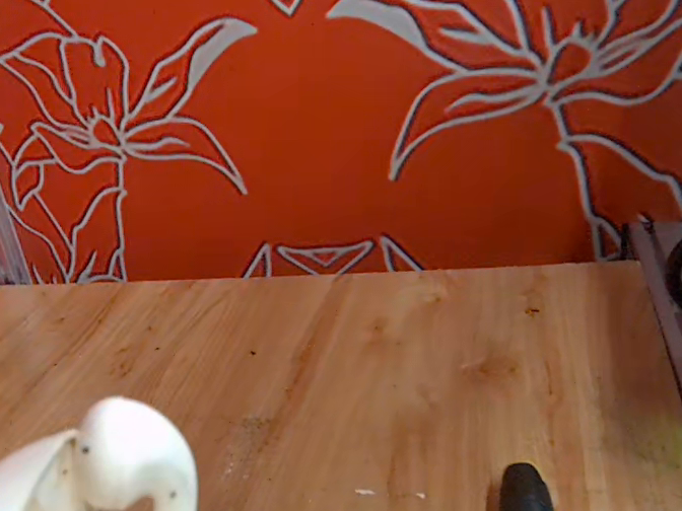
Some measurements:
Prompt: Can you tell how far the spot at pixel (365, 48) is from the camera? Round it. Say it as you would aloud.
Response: Seventy centimetres

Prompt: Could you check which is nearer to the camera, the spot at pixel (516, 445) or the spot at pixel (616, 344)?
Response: The spot at pixel (516, 445)

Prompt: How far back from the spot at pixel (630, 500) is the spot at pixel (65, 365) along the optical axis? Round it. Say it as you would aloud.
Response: Twenty centimetres

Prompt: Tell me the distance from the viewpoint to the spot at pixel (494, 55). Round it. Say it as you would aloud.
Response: Sixty-nine centimetres

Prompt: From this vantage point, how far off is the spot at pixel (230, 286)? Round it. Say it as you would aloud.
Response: Seventy-two centimetres

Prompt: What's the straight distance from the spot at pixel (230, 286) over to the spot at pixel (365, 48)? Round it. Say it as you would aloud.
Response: Twenty-six centimetres

